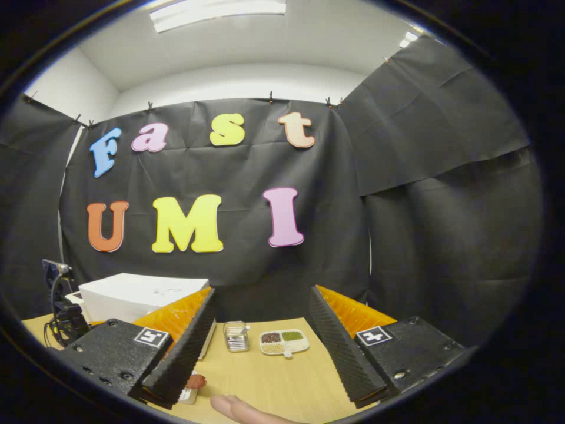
Between pixel (316, 237) and pixel (162, 288), which is at greater depth? pixel (316, 237)
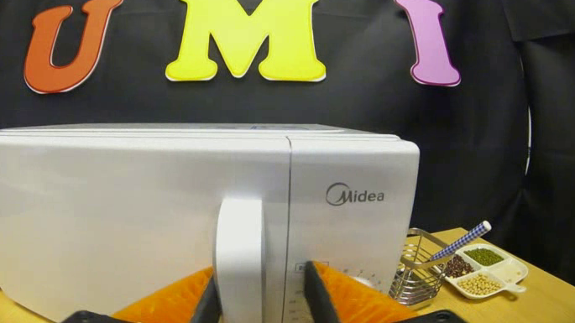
Between pixel (367, 273) and pixel (107, 49), which is at greater depth? pixel (107, 49)
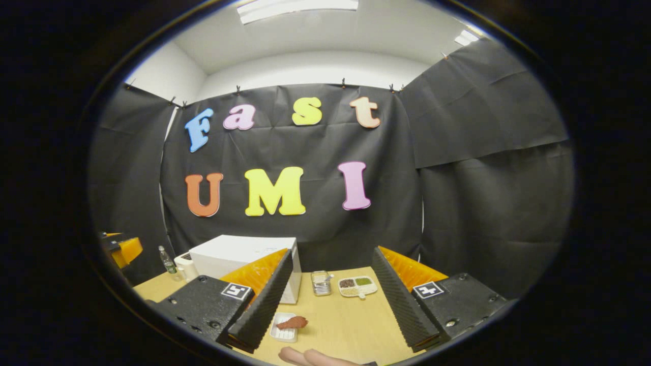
Between pixel (387, 78) and pixel (330, 125), which is at greater depth? pixel (387, 78)
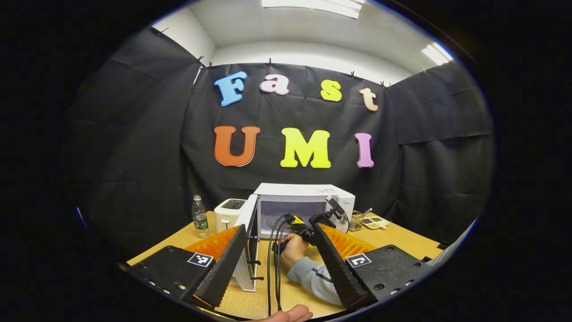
Between pixel (174, 101) and pixel (388, 172), which is at greater depth? pixel (388, 172)
